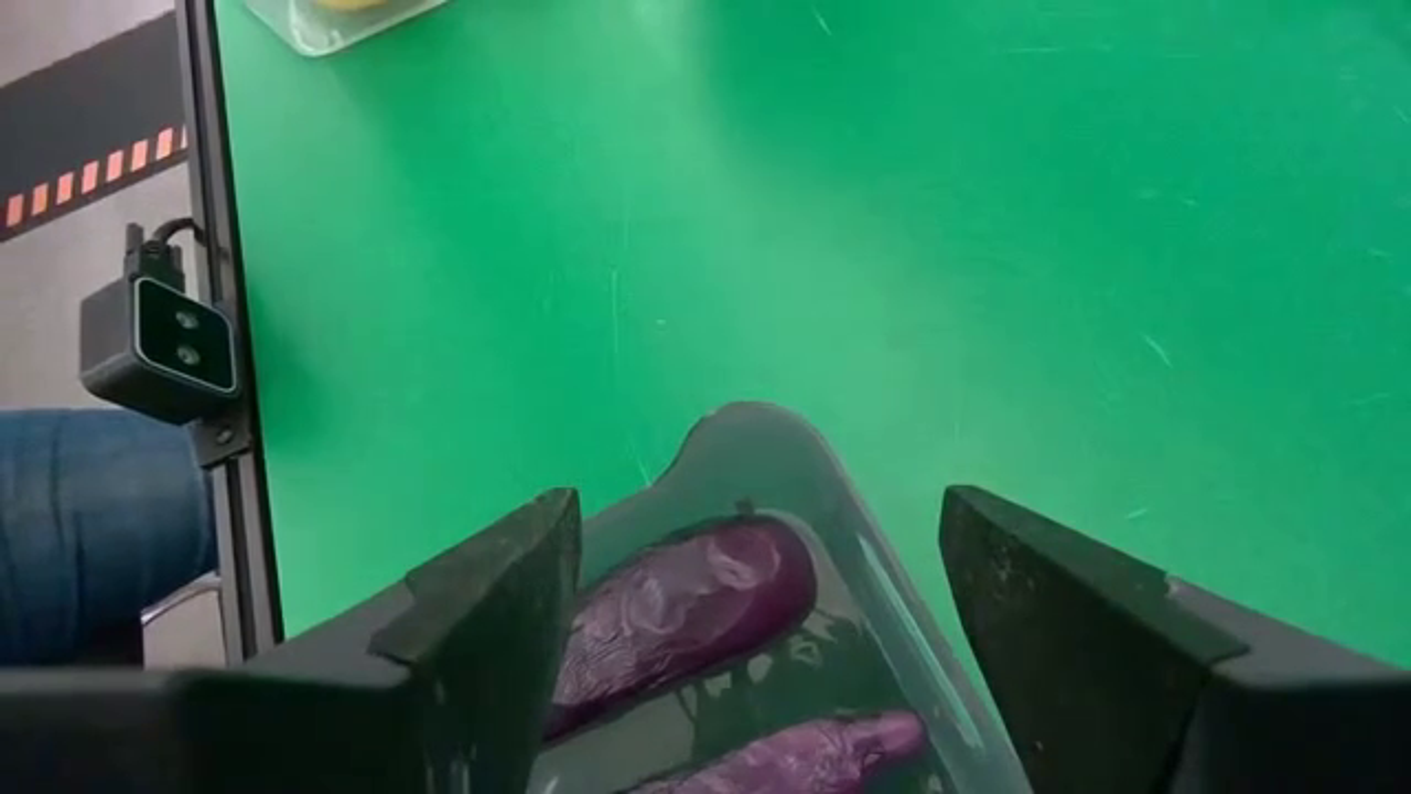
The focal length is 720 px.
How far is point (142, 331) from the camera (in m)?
0.292
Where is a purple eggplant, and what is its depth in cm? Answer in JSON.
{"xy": [713, 592], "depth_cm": 22.6}
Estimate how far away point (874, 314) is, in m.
0.279
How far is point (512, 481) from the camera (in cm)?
28.7
